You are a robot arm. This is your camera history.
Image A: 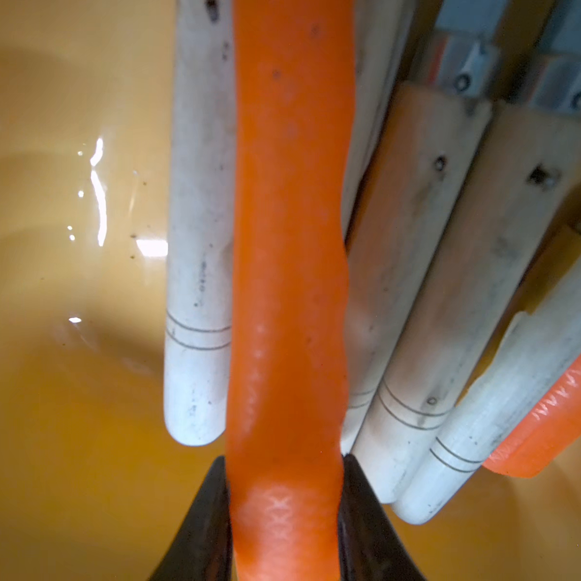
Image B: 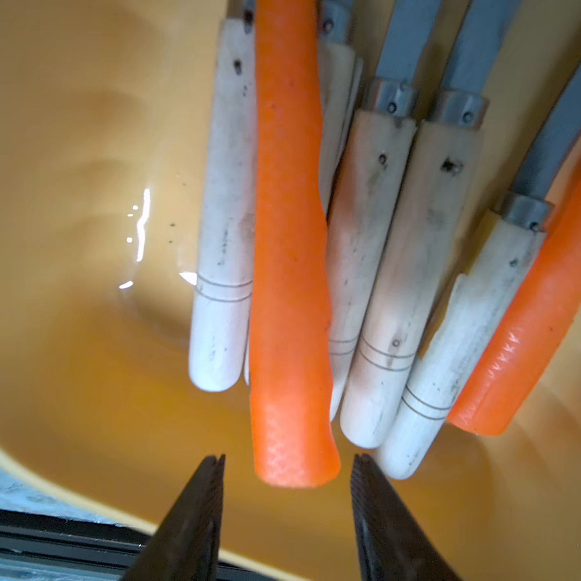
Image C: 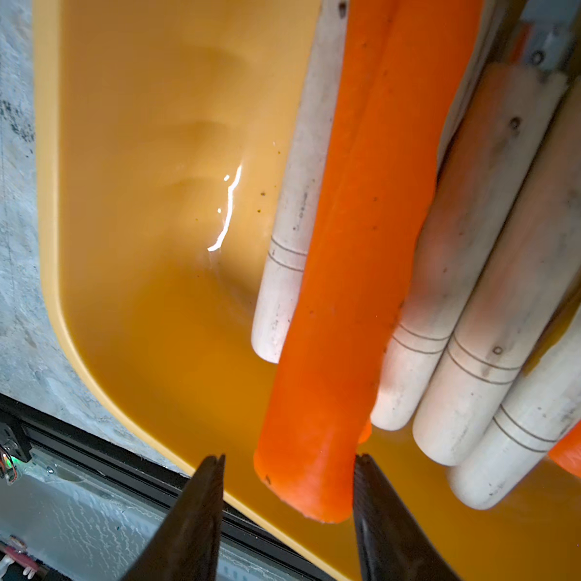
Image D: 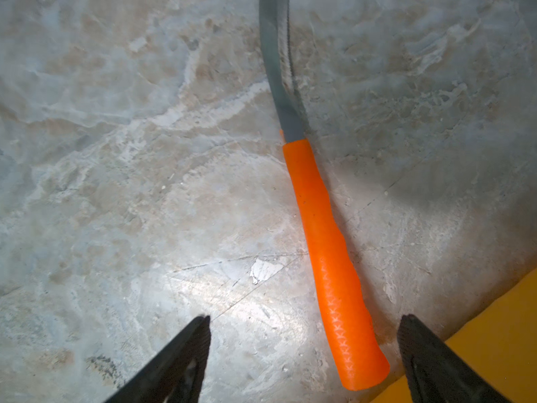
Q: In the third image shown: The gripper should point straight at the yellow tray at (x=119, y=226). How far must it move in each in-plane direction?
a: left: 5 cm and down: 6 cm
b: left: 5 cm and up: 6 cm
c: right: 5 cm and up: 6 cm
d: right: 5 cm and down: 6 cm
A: b: left: 5 cm and up: 6 cm
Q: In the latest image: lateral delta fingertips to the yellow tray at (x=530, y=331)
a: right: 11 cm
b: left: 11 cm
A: a: right: 11 cm
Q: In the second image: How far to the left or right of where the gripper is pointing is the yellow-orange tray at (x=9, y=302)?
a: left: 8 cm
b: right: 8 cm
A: a: left: 8 cm
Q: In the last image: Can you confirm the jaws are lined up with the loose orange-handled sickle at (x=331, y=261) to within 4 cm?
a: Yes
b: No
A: a: Yes
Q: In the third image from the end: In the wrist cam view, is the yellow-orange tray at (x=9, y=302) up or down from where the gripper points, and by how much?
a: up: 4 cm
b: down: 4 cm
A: a: up: 4 cm
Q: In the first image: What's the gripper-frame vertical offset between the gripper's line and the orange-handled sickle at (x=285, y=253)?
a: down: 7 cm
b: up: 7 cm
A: b: up: 7 cm
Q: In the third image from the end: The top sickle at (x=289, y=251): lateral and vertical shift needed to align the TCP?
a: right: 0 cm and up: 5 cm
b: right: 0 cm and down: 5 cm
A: a: right: 0 cm and up: 5 cm
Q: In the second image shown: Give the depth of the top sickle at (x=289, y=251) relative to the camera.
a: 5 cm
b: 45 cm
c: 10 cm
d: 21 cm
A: c: 10 cm
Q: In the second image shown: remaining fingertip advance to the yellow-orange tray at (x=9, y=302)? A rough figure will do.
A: 2 cm.
